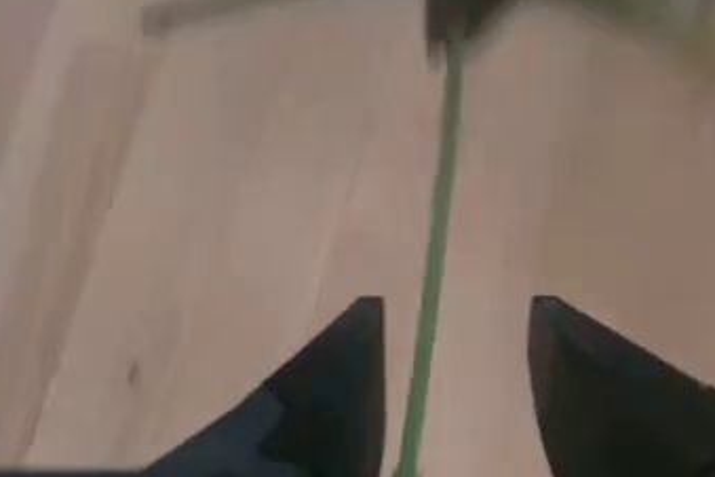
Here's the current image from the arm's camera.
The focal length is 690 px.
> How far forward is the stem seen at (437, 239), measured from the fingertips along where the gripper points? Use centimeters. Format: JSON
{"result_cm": 18.6}
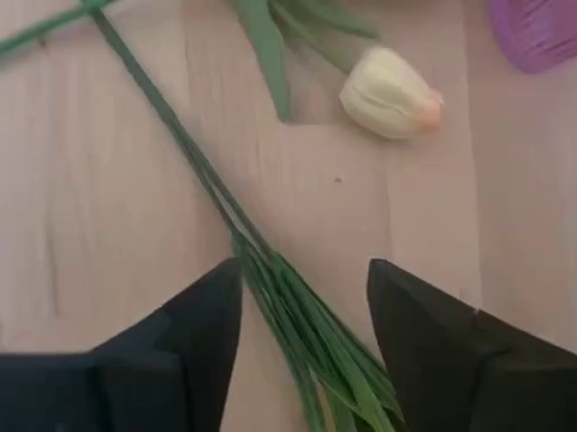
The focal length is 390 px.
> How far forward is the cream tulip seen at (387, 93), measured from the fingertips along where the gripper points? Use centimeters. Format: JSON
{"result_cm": 8.3}
